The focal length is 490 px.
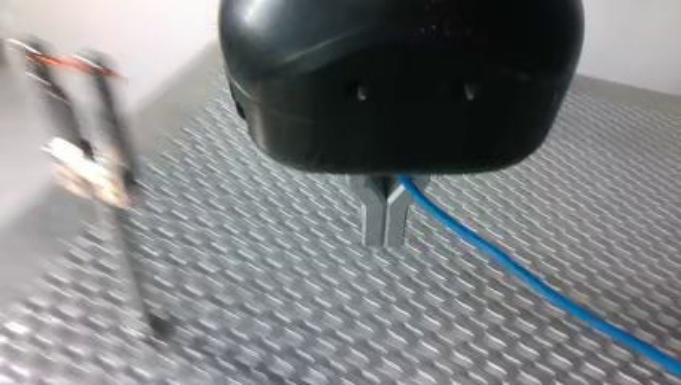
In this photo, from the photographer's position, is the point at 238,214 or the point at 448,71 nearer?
the point at 448,71

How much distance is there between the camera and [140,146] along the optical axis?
42.3 centimetres

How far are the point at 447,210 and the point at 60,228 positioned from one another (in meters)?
0.29

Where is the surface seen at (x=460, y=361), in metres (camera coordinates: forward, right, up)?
(0.295, 0.069, -0.093)

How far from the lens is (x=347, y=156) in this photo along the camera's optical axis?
90 millimetres

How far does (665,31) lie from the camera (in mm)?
610

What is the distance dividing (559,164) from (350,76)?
442 millimetres

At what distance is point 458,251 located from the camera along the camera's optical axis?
366 mm

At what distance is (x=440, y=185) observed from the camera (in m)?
0.43

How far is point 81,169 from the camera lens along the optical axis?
0.683ft

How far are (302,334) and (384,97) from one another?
0.788 feet

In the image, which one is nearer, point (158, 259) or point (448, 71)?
point (448, 71)

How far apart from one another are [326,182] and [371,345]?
159 mm

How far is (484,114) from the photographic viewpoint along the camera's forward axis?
0.08 meters

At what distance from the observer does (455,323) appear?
316 mm

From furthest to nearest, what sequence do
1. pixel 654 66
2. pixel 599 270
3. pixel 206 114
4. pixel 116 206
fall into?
pixel 654 66, pixel 206 114, pixel 599 270, pixel 116 206

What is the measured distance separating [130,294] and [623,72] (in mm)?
657

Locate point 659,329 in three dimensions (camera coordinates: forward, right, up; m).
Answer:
(0.328, 0.210, -0.082)

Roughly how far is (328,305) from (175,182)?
0.17m

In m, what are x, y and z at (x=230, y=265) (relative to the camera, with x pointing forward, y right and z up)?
(0.333, -0.079, -0.040)

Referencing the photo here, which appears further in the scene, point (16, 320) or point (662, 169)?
point (662, 169)

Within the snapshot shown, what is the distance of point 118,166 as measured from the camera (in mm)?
205

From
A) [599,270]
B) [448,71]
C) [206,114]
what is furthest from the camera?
[206,114]
